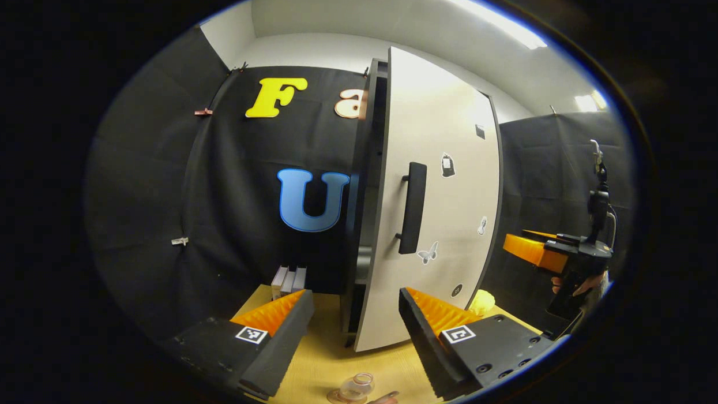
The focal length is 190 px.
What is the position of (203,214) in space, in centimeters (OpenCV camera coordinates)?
(-74.4, 6.5, 65.0)

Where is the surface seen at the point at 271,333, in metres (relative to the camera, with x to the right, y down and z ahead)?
(-0.052, 0.089, 0.074)

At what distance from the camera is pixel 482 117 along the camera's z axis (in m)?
0.368

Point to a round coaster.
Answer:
(336, 399)

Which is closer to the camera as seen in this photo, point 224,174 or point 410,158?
point 410,158

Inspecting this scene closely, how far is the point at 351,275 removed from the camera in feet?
1.180

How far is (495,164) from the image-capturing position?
0.391 metres

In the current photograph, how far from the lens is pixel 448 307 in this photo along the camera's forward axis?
4.10 inches

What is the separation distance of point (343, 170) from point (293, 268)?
564mm

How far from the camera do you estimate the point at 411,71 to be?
29.0 cm

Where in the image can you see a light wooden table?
[322,358]

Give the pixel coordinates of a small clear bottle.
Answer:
[357,386]

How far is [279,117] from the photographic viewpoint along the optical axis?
748 millimetres

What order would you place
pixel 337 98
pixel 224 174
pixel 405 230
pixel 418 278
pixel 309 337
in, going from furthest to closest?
pixel 337 98, pixel 224 174, pixel 309 337, pixel 418 278, pixel 405 230

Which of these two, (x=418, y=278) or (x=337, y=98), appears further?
(x=337, y=98)

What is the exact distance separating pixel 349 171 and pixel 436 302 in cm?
75.7

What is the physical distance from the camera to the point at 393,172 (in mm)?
295

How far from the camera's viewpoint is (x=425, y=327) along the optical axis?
0.273 ft

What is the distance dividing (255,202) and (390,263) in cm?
67.8

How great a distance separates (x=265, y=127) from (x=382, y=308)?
913 millimetres
